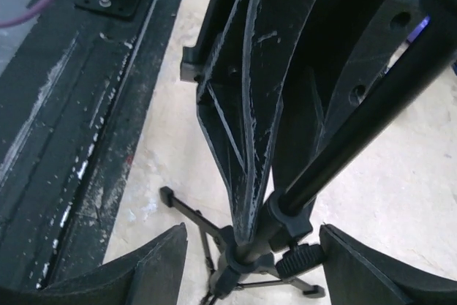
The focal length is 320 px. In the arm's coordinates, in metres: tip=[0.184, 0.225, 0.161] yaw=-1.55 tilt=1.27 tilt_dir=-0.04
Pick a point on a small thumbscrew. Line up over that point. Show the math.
Small thumbscrew: at (302, 257)
Where the gripper would land: (252, 233)
Offset right in the image ~ 0.019 m
Offset up in the image ~ -0.012 m
Image right, in the arm's axes = (cos(yaw), sin(yaw)) = (cos(-1.55), sin(-1.55)) = (0.021, -1.000)
Image up, in the arm's axes = (-sin(yaw), cos(yaw)) = (1.000, 0.021)
Move = offset right * image right + offset up * image up = 0.019 * (0.021, -1.000) + (-0.012) * (1.000, 0.021) = (-0.012, -0.019) m
Target = tip + move = (0.184, 0.225) + (-0.012, -0.019) = (0.172, 0.206) m
Distance to move = sqrt((-0.012)**2 + (-0.019)**2) = 0.022 m
Lined up before moving (within 0.02 m)? 0.022 >= 0.02, so no
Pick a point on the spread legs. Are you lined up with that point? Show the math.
Spread legs: at (191, 210)
Where the gripper would land: (252, 233)
Offset right in the image ~ -0.028 m
Offset up in the image ~ 0.063 m
Image right, in the arm's axes = (cos(yaw), sin(yaw)) = (cos(-1.55), sin(-1.55)) = (0.021, -1.000)
Image up, in the arm's axes = (-sin(yaw), cos(yaw)) = (1.000, 0.021)
Move = offset right * image right + offset up * image up = -0.028 * (0.021, -1.000) + 0.063 * (1.000, 0.021) = (0.062, 0.029) m
Target = tip + move = (0.184, 0.225) + (0.062, 0.029) = (0.246, 0.254) m
Distance to move = sqrt(0.062**2 + 0.029**2) = 0.068 m
Lined up (within 0.02 m)? 0.068 >= 0.02, so no
